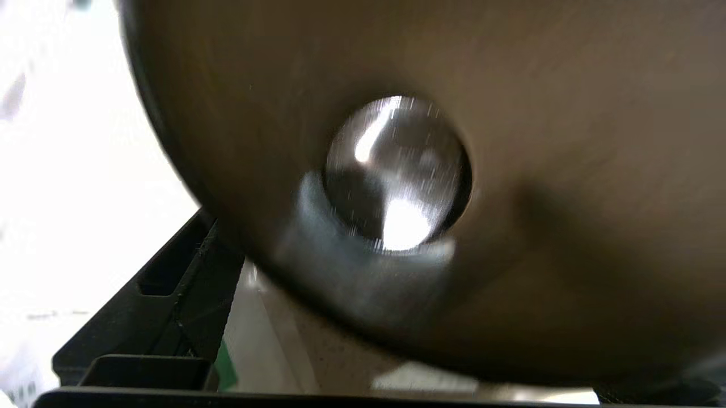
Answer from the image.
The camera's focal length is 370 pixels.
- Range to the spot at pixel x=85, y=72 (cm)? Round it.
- Close to 14 cm.
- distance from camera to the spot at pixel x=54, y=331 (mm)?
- I'd say 121 mm.
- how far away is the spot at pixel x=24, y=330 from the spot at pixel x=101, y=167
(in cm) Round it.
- Best guess: 6 cm.
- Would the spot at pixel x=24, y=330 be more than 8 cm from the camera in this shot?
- yes
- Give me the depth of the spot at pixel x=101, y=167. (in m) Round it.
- About 0.14 m from the camera.
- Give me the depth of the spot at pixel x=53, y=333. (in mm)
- I'd estimate 120 mm.
